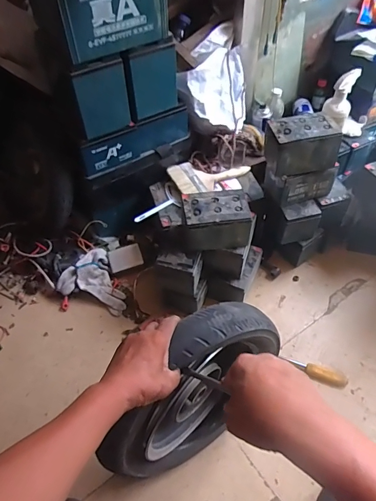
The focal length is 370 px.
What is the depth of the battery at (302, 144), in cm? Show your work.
Edges: (264, 143), (341, 143)
Actual size across the line of sight ~ 18.7 cm
Size in pixels = 341 - 264 = 77 px
Distance from the camera = focal length * actual size / size in pixels = 370 * 18.7 / 77 = 89.9 cm
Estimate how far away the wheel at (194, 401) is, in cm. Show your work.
Edges: (251, 305), (130, 476)
Actual size across the line of sight ~ 37.2 cm
Size in pixels = sqrt((251 - 130)**2 + (476 - 305)**2) = 209 px
Distance from the camera = focal length * actual size / size in pixels = 370 * 37.2 / 209 = 65.9 cm
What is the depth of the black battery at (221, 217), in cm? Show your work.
Edges: (184, 220), (252, 220)
Actual size across the line of sight ~ 16.1 cm
Size in pixels = 252 - 184 = 68 px
Distance from the camera = focal length * actual size / size in pixels = 370 * 16.1 / 68 = 87.6 cm
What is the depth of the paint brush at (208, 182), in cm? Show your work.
Edges: (171, 180), (250, 169)
Actual size across the line of sight ~ 23.1 cm
Size in pixels = sqrt((250 - 171)**2 + (180 - 169)**2) = 80 px
Distance from the camera = focal length * actual size / size in pixels = 370 * 23.1 / 80 = 106.8 cm
